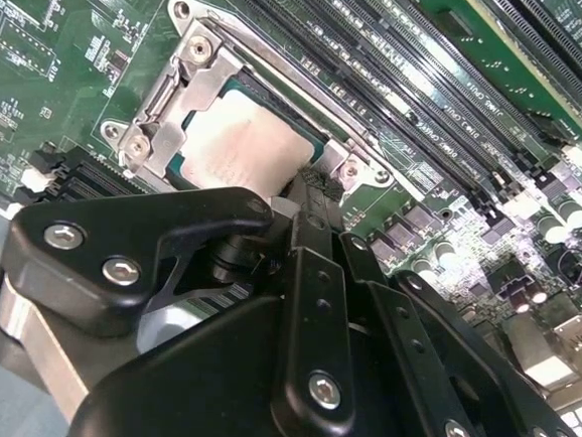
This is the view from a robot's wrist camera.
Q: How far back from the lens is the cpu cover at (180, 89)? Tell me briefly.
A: Close to 14.1 cm.
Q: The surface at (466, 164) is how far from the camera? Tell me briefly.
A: 15.2 cm, roughly.
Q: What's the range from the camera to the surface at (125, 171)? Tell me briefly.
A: Depth: 16.2 cm.
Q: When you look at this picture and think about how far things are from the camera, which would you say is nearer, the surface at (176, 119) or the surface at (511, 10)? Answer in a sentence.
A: That would be the surface at (511, 10).
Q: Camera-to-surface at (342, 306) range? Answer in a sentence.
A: It's 8.5 cm away.
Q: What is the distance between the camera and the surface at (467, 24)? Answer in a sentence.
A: It's roughly 10.8 cm from the lens.
